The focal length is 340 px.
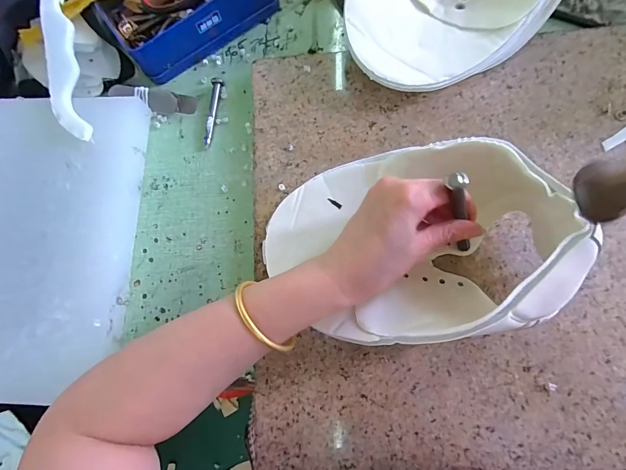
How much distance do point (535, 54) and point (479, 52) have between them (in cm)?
7.6

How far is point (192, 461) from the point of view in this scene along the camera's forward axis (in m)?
0.953

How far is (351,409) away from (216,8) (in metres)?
0.409

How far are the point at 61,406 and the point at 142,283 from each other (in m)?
0.137

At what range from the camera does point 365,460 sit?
0.270m

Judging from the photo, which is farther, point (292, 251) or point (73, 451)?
point (292, 251)

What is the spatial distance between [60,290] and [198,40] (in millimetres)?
286

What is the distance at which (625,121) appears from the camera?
305mm

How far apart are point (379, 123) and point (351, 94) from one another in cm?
4.2

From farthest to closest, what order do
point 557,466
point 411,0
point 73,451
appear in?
point 411,0 > point 557,466 > point 73,451

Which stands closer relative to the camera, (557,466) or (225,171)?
(557,466)

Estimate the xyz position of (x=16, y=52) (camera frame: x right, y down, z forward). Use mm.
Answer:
(-336, -208, 392)

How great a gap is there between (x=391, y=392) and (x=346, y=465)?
6.7 centimetres

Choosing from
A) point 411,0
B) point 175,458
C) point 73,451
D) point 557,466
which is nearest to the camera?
point 73,451

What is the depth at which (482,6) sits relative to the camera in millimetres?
312

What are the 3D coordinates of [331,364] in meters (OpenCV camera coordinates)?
(0.016, 0.111, 0.288)

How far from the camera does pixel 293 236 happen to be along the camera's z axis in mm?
308

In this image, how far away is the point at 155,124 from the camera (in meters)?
0.371

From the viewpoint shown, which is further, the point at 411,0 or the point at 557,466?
the point at 411,0

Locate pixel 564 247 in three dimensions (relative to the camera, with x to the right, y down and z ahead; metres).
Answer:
(0.148, 0.007, 0.196)

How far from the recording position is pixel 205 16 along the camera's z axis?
1.160 ft

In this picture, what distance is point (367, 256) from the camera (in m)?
0.226

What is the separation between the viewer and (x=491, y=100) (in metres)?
0.323
